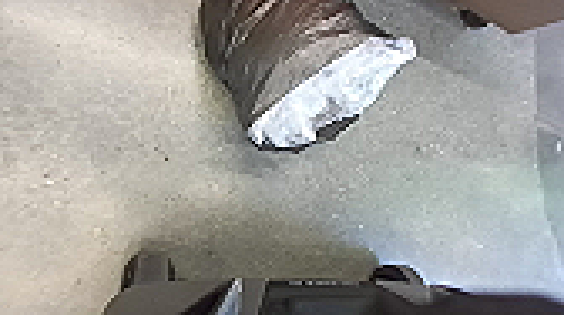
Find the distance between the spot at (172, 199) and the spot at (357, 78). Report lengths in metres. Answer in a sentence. The segment joining the spot at (172, 199) and the spot at (357, 78) has a length of 0.417 metres.
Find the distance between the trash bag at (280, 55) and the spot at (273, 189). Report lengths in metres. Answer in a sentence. The segment joining the trash bag at (280, 55) and the spot at (273, 189) has a length of 0.333 metres.
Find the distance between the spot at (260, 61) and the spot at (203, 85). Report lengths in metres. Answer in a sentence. The segment joining the spot at (260, 61) and the spot at (203, 85) has a length of 0.212 metres.
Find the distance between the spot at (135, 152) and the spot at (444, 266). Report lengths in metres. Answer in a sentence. The segment joining the spot at (135, 152) and the spot at (444, 266) has a length of 0.941 metres.
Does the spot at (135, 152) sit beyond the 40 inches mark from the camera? no
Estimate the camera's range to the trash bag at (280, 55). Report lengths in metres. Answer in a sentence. Seen from the camera, the trash bag at (280, 55) lies at a depth of 0.452 metres.
